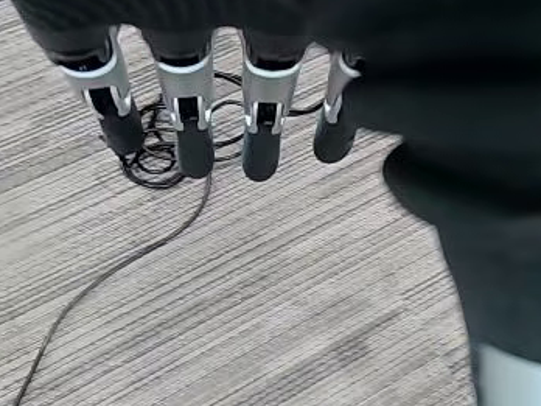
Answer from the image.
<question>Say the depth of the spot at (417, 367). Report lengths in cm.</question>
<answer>About 61.1 cm.</answer>
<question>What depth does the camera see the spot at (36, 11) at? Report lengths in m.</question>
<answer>About 0.073 m.</answer>
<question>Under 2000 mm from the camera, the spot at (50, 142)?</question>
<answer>Yep.</answer>
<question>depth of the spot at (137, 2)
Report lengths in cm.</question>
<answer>About 6.8 cm.</answer>
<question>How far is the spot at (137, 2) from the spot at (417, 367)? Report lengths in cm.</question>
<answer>About 62.6 cm.</answer>
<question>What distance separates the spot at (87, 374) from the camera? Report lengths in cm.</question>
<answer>About 55.8 cm.</answer>
